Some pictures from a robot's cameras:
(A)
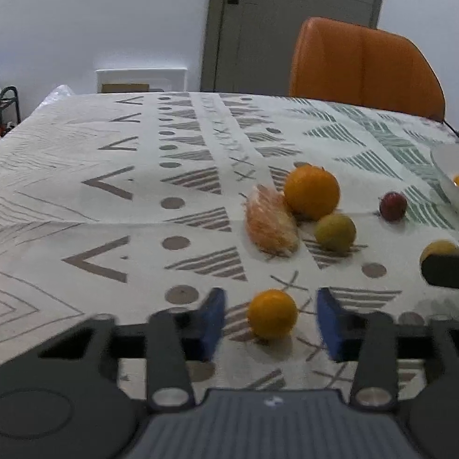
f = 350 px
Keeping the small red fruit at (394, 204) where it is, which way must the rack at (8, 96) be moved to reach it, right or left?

right

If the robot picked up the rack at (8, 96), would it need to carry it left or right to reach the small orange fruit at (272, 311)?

right

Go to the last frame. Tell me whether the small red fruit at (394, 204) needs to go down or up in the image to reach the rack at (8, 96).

up

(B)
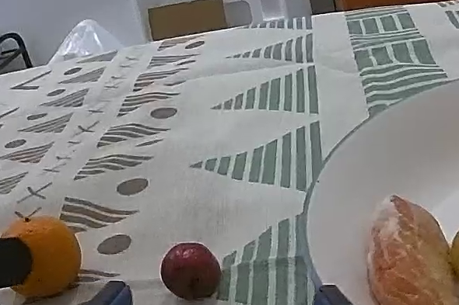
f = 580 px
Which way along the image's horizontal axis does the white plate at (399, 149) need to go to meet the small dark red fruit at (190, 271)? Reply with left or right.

left

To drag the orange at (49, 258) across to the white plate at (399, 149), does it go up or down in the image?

up

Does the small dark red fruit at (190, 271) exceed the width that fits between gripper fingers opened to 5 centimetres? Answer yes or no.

no

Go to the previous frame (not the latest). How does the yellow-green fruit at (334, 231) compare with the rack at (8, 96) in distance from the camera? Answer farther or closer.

closer

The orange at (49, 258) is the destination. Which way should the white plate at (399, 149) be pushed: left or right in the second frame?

left

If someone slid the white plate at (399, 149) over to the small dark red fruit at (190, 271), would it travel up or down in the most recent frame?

down

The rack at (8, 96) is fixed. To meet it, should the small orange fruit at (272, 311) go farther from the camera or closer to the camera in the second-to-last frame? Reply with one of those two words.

farther

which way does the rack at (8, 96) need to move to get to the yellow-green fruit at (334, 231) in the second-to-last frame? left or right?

right

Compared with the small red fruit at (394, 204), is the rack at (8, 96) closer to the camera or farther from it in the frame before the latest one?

farther

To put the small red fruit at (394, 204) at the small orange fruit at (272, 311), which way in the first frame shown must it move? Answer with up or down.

down

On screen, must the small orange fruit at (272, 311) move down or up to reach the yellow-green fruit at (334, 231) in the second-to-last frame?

up

